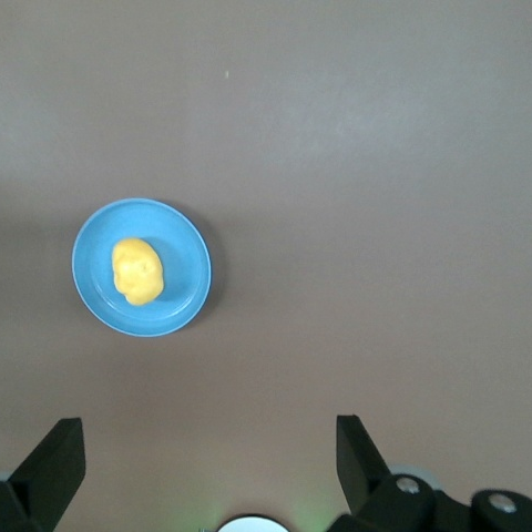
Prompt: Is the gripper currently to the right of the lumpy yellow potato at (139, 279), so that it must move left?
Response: Yes.

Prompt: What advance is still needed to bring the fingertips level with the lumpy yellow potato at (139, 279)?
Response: Projected onto the approach axis, the distance from the fingertips to the lumpy yellow potato at (139, 279) comes to 404 mm.

